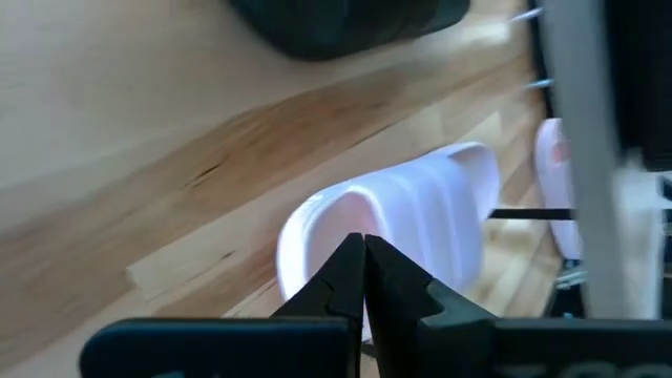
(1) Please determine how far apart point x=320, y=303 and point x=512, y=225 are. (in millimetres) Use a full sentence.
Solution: The vector from point x=320, y=303 to point x=512, y=225 has a length of 429 mm.
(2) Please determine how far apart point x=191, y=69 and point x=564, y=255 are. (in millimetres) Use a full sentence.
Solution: The vector from point x=191, y=69 to point x=564, y=255 has a length of 623 mm.
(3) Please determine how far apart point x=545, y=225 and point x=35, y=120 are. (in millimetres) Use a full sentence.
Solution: The vector from point x=545, y=225 to point x=35, y=120 has a length of 588 mm.
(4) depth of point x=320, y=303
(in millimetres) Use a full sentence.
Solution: The estimated depth of point x=320, y=303 from the camera is 62 mm.
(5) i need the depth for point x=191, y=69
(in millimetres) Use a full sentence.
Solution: The distance between the lens and point x=191, y=69 is 160 mm.
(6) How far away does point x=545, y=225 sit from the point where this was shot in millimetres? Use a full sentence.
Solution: Looking through the camera, point x=545, y=225 is about 518 mm away.
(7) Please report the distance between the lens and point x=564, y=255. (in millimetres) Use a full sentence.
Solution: Judging by eye, point x=564, y=255 is 562 mm from the camera.
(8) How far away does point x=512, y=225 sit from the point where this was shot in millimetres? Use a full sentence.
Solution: Looking through the camera, point x=512, y=225 is about 428 mm away.
